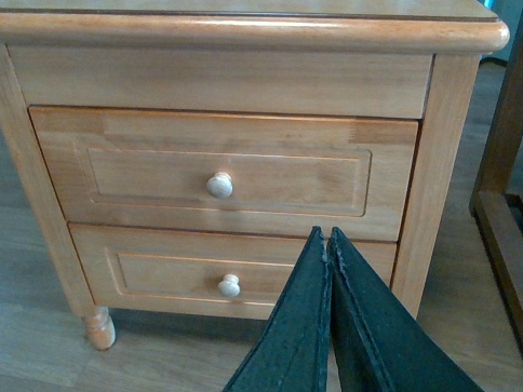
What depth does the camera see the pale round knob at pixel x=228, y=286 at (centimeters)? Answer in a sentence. The pale round knob at pixel x=228, y=286 appears at a camera distance of 49.5 centimeters.
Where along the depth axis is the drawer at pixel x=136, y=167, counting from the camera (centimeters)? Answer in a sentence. The z-distance from the camera to the drawer at pixel x=136, y=167 is 43.7 centimeters.
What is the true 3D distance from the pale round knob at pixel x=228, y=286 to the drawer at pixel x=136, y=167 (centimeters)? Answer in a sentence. The straight-line distance between the pale round knob at pixel x=228, y=286 and the drawer at pixel x=136, y=167 is 17.5 centimeters.
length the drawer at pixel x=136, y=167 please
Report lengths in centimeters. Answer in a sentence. Tip to tip, the drawer at pixel x=136, y=167 measures about 36.8 centimeters.
